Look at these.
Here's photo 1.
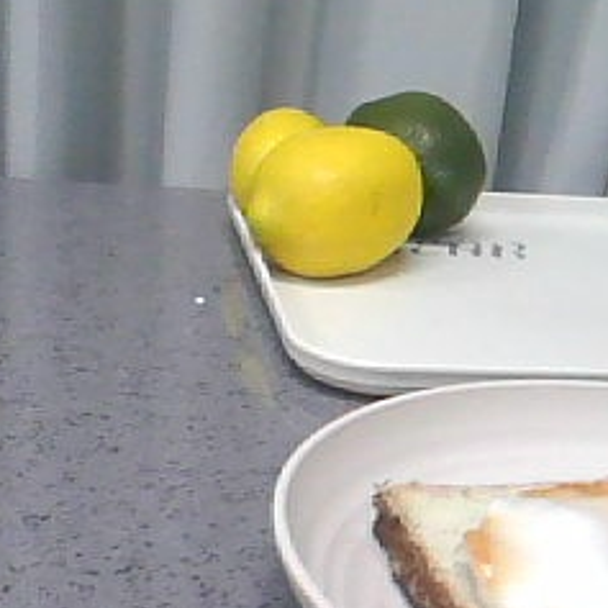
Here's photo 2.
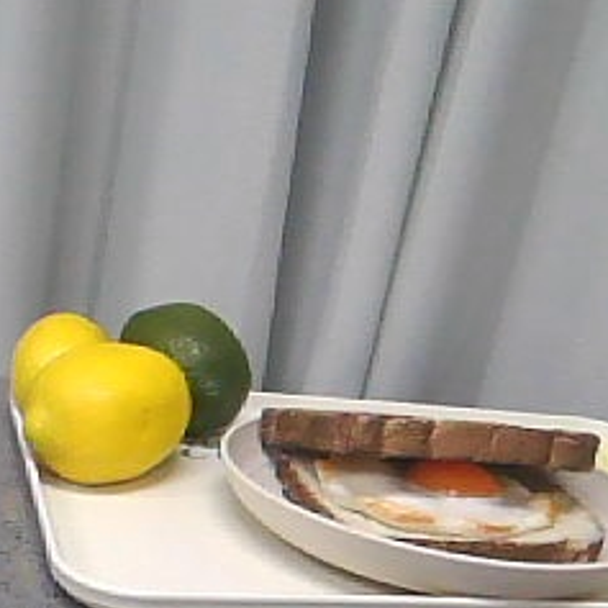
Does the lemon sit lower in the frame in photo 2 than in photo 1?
yes
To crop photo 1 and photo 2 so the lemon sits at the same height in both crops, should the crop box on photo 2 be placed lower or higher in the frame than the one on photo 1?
lower
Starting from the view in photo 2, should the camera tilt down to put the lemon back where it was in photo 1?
yes
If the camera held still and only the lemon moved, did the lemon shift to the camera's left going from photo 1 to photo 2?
yes
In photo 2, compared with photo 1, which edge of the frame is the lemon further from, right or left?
right
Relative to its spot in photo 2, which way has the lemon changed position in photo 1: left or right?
right
